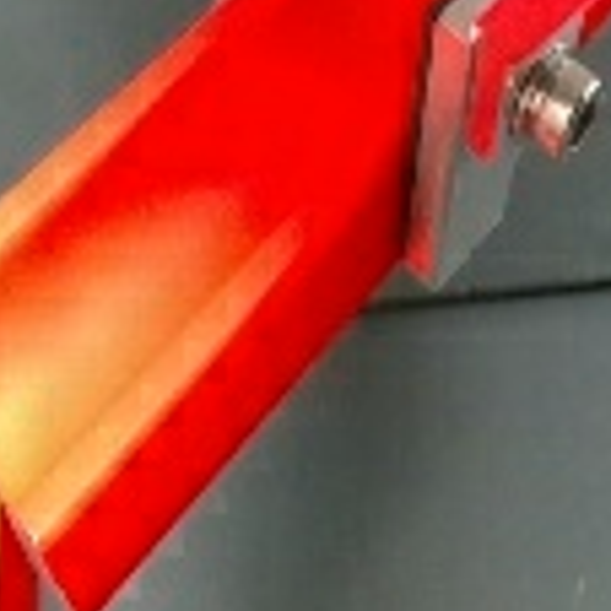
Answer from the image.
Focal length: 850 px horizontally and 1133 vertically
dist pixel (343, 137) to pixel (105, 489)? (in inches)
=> 2.2in or so.
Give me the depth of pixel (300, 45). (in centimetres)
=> About 14.0cm.
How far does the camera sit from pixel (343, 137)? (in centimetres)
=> Pixel (343, 137) sits about 13.3cm away.
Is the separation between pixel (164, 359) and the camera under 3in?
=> no
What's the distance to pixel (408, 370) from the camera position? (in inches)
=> Around 12.7in.
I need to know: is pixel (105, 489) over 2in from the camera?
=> yes
